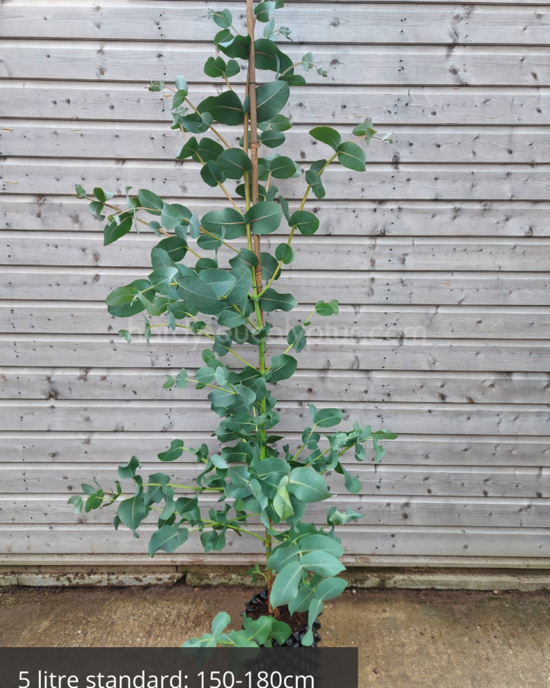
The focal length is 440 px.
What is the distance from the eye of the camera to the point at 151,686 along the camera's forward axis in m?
1.52

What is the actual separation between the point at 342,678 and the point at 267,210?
5.10 feet

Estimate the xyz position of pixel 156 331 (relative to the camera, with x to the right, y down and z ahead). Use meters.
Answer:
(-0.46, -0.05, 1.70)

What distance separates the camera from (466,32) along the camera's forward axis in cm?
152

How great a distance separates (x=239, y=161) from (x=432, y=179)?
0.87 m

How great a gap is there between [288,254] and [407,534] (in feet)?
4.41

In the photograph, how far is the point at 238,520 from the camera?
130cm

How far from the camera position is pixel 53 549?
1901 mm

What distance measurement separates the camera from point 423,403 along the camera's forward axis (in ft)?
5.84

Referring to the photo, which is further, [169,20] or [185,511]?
[169,20]

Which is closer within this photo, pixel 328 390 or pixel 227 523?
pixel 227 523

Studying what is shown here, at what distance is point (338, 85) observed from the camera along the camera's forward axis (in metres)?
1.55

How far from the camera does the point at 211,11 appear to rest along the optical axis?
1105mm

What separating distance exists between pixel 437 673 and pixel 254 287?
58.6 inches

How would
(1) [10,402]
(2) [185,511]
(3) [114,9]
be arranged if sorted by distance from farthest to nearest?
(1) [10,402] → (3) [114,9] → (2) [185,511]

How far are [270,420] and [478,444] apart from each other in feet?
3.35

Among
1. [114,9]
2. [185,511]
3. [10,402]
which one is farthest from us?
[10,402]

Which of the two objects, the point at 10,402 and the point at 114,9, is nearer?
the point at 114,9

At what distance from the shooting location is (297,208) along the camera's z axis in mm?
1608

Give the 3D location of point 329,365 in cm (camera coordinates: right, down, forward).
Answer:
(21, 8, 173)

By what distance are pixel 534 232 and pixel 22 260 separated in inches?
76.0

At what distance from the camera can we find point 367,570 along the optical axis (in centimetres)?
192

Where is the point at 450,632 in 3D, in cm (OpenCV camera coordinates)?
(67, 110, 172)
